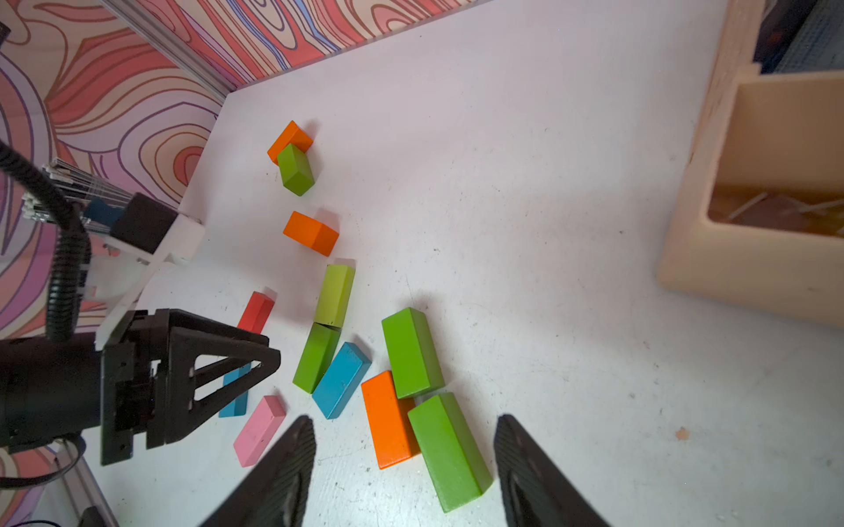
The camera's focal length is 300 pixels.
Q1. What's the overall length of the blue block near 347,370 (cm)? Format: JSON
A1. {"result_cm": 6.4}

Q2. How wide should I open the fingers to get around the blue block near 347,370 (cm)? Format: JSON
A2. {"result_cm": 3.3}

